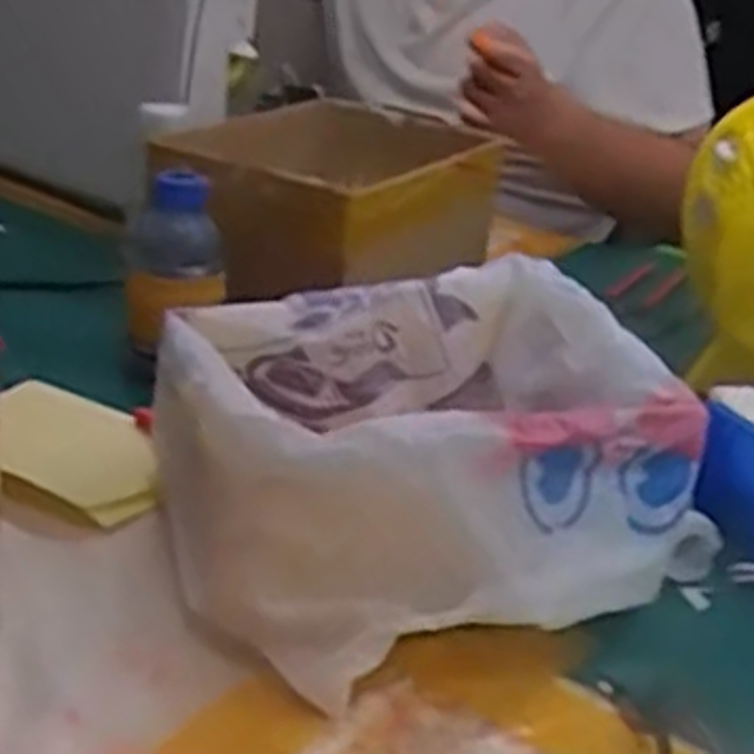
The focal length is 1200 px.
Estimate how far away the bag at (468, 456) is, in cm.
68.1
